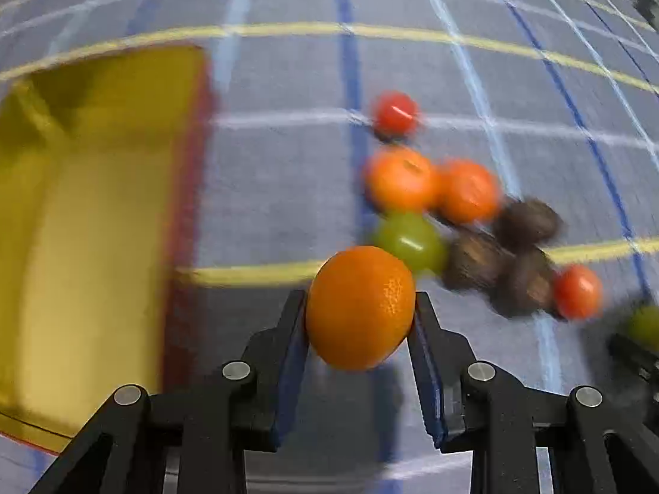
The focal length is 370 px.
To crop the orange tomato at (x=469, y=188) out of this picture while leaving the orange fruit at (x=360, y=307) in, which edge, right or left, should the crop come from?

right

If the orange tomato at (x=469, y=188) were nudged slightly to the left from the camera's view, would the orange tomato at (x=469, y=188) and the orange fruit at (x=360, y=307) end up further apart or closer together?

closer together

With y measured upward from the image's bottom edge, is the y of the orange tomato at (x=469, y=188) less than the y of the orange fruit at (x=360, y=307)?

no

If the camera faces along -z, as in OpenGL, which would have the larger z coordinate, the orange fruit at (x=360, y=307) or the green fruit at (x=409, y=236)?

the orange fruit

